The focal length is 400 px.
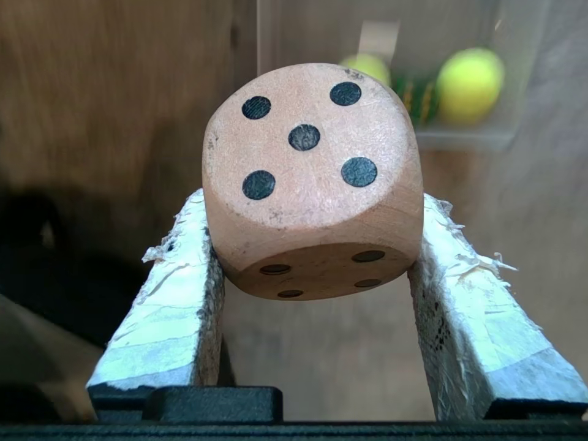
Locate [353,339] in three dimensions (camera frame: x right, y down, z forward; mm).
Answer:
(88, 180, 598)

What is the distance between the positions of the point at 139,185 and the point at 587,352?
710 millimetres

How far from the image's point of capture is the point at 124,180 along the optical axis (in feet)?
1.666

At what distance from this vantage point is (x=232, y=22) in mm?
447

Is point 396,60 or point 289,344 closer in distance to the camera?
point 396,60

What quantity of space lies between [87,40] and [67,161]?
150 millimetres

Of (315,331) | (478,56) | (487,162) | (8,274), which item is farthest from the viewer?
(315,331)

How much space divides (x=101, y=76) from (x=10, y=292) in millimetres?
284

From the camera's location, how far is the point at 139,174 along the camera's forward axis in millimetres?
505

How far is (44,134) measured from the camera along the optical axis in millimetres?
485

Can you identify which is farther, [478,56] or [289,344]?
[289,344]

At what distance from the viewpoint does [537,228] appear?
1.775ft

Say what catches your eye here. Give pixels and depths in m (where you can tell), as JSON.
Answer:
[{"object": "tennis ball", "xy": [469, 86], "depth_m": 0.424}, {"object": "tan die", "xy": [310, 177]}, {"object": "clear box", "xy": [463, 138]}]

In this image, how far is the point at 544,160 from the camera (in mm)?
509

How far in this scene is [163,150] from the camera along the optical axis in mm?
495

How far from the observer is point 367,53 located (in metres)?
0.459

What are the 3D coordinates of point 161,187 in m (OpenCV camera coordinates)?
(-0.174, -0.043, 0.512)

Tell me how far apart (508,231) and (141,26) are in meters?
0.529
